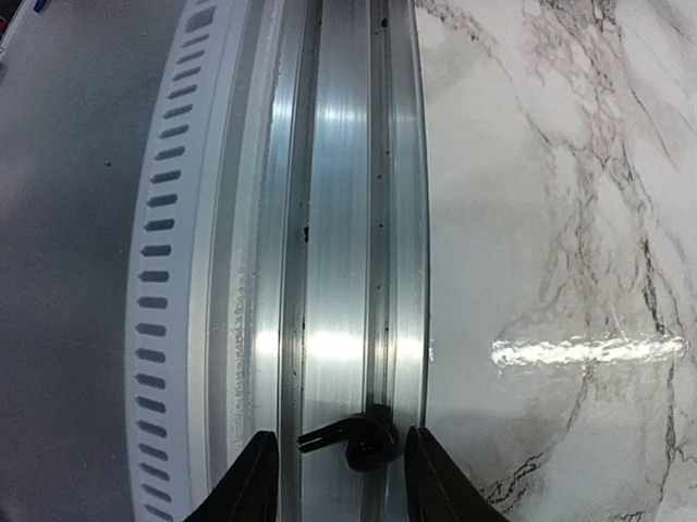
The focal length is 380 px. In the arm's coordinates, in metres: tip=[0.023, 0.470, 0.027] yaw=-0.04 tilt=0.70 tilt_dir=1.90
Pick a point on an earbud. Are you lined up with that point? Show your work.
Earbud: pixel (354, 440)
Where the gripper would land, going straight down: (354, 436)
Error right in the picture ≈ 0.000 m
Error up in the picture ≈ -0.001 m
Picture right, in the arm's axes = (cos(yaw), sin(yaw)) = (cos(-0.04), sin(-0.04)) = (0.999, -0.040)
Picture up, in the arm's axes = (-sin(yaw), cos(yaw)) = (0.040, 0.999)
Move = error right × picture right + error up × picture up = 0.000 × (0.999, -0.040) + (-0.001) × (0.040, 0.999) = (0.000, -0.001) m
New position = tip + move = (0.023, 0.470) + (0.000, -0.001) = (0.023, 0.469) m
Distance to move = √(0.000² + (-0.001)²) = 0.001 m
Lined up (within 0.02 m)? 0.001 < 0.02, so yes
